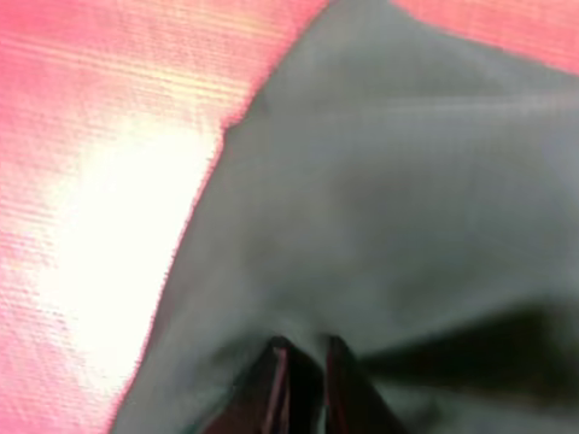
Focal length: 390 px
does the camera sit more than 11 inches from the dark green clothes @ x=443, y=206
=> no
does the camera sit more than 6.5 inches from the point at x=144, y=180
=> no
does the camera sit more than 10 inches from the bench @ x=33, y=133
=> no
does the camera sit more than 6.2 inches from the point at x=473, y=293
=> no
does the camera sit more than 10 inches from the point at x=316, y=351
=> no
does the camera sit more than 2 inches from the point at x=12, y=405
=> yes
